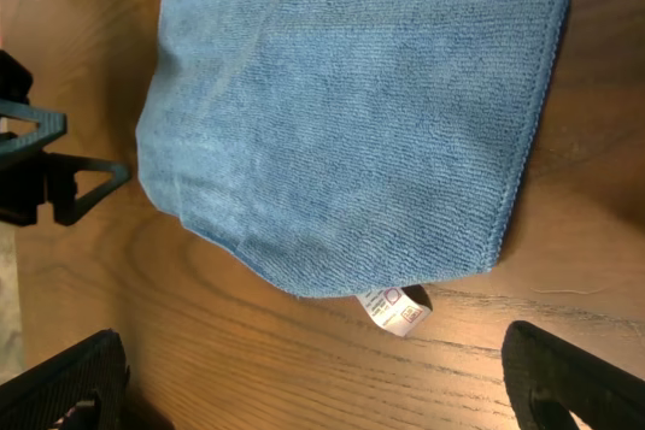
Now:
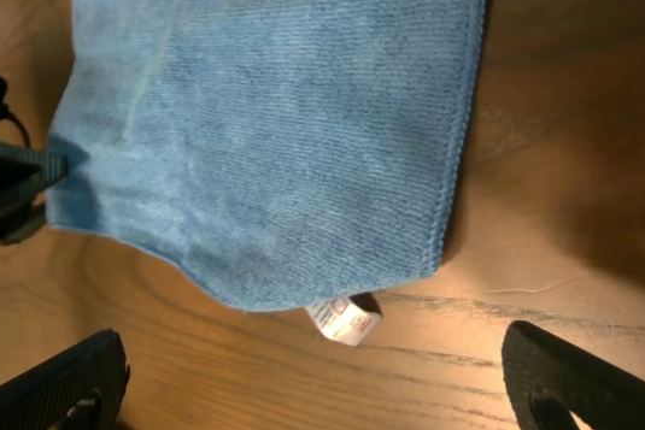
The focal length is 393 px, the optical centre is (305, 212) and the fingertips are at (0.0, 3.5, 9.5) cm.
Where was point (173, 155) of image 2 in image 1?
[240, 151]
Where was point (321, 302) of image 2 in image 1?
[375, 292]
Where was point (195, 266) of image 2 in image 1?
[251, 253]
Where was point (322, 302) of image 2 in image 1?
[375, 292]
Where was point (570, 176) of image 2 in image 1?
[629, 188]
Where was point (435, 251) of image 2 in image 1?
[494, 247]
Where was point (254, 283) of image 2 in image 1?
[312, 270]
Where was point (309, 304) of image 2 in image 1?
[363, 292]
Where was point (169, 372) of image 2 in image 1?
[206, 357]
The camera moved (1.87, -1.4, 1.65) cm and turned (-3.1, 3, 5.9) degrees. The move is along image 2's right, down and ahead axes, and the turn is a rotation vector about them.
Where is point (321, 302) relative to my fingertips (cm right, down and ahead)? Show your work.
Match in image 1: (375, 292)
Lens distortion: small
Without the rotation = (375, 292) rotated by (3.1, -3, -5.9) degrees = (360, 263)
Parallax in x = 360 - 321 = 39 px
Pixels from centre = 360 - 305 = 55 px
Depth = (focal length × move right - pixels from centre × move ahead) / parallax = (393 × 1.87 - 55 × 1.65) / 39 = (734.91 - 90.75) / 39 = 644.16 / 39 = 16.5 cm
Right of the camera = (x - centre x) × depth / focal length = (321 - 305) × 16.5 / 393 = 0.7 cm
Down from the camera = (y - centre y) × depth / focal length = (302 - 212) × 16.5 / 393 = 3.8 cm
Offset = (right, down, depth) - fingertips = (0.7, 3.8, 16.5) - (0.0, 3.5, 9.5) = (0.7, 0.3, 7.0) cm
Between the fingers? no
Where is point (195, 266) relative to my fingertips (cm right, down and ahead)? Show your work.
Match in image 1: (251, 253)
Lens distortion: small
Without the rotation = (251, 253) rotated by (3.1, -3, -5.9) degrees = (234, 238)
Parallax in x = 234 - 195 = 39 px
Pixels from centre = 234 - 305 = -71 px
Depth = (focal length × move right - pixels from centre × move ahead) / parallax = (393 × 1.87 - (-71) × 1.65) / 39 = (734.91 - (-117.15)) / 39 = 852.06 / 39 = 21.8 cm
Right of the camera = (x - centre x) × depth / focal length = (195 - 305) × 21.8 / 393 = -6.1 cm
Down from the camera = (y - centre y) × depth / focal length = (266 - 212) × 21.8 / 393 = 3.0 cm
Offset = (right, down, depth) - fingertips = (-6.1, 3.0, 21.8) - (0.0, 3.5, 9.5) = (-6.1, -0.5, 12.3) cm
Between the fingers? no
